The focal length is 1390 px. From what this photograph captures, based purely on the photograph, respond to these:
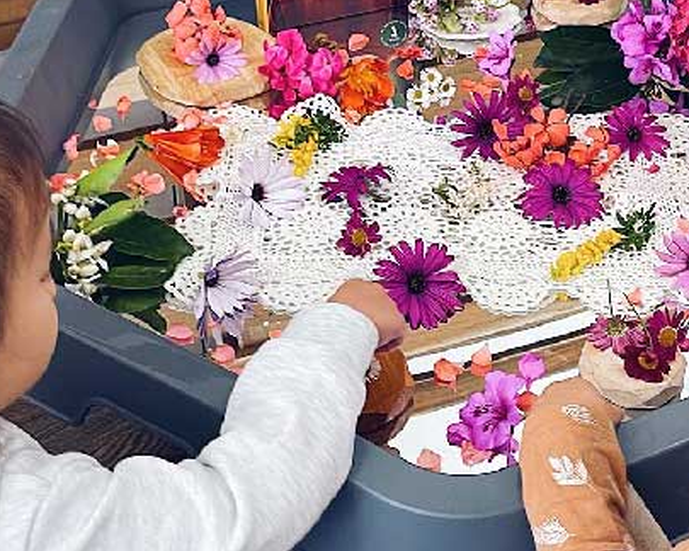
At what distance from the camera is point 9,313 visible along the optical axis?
699mm

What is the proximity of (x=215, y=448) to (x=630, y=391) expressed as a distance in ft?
0.99

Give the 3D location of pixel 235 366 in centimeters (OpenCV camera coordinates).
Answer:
(-7, 6, 95)

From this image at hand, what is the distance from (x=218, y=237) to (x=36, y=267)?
1.22ft

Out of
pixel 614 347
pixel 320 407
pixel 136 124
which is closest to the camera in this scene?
pixel 320 407

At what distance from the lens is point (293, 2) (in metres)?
1.27

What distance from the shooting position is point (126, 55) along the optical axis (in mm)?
1265

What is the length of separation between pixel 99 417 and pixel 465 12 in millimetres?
542

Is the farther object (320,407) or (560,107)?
(560,107)

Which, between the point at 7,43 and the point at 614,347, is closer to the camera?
the point at 614,347

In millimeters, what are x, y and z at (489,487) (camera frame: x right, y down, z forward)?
(83, 121, 796)

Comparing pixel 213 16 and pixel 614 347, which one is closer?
pixel 614 347

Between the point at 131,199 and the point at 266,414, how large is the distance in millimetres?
318

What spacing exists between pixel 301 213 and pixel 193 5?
26cm

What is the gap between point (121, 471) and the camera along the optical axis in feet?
2.44

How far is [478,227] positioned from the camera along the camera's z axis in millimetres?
1089

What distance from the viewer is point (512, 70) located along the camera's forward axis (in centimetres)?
124

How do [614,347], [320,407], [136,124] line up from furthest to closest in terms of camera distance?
[136,124], [614,347], [320,407]

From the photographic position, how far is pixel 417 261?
102 cm

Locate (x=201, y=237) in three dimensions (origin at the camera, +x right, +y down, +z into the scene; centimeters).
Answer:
(-11, -3, 108)

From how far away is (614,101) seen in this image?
122 cm

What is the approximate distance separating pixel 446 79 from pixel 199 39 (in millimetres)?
220

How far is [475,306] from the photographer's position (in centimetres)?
102
